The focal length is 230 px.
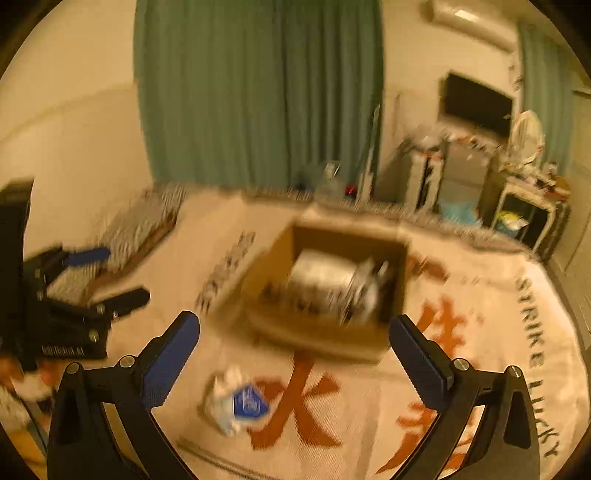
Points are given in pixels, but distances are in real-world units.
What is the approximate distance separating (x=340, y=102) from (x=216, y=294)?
2.02m

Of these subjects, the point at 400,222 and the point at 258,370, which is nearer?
the point at 258,370

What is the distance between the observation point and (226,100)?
3.742 ft

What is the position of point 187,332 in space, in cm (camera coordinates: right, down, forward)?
(-5.0, 4.0, 9.4)

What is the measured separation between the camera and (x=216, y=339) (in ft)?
1.18

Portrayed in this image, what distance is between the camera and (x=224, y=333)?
0.37 metres

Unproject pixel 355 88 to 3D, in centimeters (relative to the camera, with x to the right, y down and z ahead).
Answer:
(55.1, -145.7, 164.5)

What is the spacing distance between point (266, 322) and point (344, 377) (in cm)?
14.4

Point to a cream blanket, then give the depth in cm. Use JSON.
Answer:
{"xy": [354, 424], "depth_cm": 22.8}

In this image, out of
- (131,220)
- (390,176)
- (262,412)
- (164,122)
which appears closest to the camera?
(262,412)

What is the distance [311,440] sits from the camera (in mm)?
216

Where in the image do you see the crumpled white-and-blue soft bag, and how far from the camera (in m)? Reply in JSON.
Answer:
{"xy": [238, 404], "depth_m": 0.232}

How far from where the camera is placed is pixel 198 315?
1.331ft

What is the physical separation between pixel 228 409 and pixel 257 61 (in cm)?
192.7

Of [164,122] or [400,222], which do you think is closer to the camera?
[400,222]

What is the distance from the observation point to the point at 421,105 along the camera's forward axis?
4.796 ft

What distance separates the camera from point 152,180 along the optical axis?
0.78 m

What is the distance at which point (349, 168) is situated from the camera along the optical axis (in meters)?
2.09

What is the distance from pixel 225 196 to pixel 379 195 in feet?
5.90
